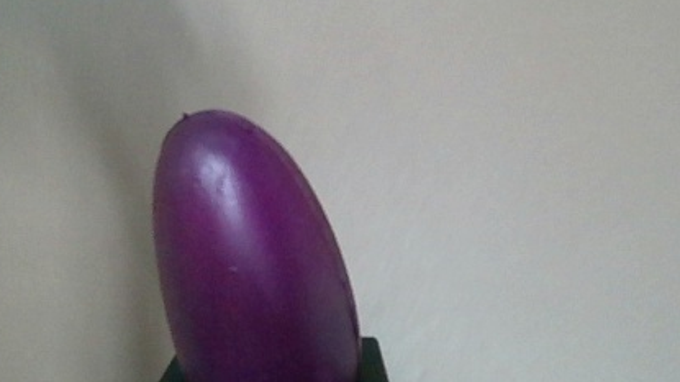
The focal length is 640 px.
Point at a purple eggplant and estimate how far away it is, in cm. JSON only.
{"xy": [259, 305], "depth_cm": 11.2}
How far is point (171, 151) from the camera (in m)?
0.119
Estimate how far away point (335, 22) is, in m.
0.272
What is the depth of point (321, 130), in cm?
27.8
